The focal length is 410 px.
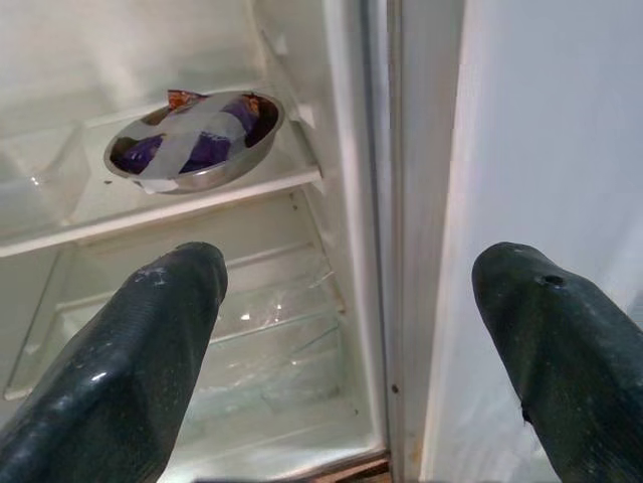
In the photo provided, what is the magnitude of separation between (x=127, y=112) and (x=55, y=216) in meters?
0.23

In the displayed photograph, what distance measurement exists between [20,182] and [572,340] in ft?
1.28

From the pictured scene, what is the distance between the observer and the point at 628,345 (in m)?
0.06

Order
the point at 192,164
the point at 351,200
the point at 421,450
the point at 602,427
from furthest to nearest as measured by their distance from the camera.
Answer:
1. the point at 421,450
2. the point at 192,164
3. the point at 351,200
4. the point at 602,427

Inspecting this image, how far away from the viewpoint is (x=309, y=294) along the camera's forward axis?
0.47 meters

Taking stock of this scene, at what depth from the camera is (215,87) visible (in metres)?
0.53

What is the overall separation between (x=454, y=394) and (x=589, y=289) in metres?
0.31

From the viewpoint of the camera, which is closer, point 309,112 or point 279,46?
point 309,112

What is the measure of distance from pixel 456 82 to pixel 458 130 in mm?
21

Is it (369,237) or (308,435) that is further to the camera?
(308,435)

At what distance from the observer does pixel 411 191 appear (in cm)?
21.5

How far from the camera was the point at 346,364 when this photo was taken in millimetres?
575

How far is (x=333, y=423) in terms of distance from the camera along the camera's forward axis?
1.988 feet

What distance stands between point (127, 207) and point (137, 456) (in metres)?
0.33

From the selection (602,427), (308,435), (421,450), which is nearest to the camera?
(602,427)

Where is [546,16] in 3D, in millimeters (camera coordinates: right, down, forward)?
(78, -78, 140)

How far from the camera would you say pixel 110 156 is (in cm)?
36.8

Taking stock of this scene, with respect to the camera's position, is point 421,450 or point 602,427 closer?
point 602,427

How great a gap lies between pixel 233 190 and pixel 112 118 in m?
0.28

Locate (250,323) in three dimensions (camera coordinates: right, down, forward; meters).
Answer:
(-0.082, 0.094, 0.471)

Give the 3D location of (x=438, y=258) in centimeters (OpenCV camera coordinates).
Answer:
(6.8, 0.9, 23.9)

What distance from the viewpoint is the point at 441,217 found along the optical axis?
21.9 cm

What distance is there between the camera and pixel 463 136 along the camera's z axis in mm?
177
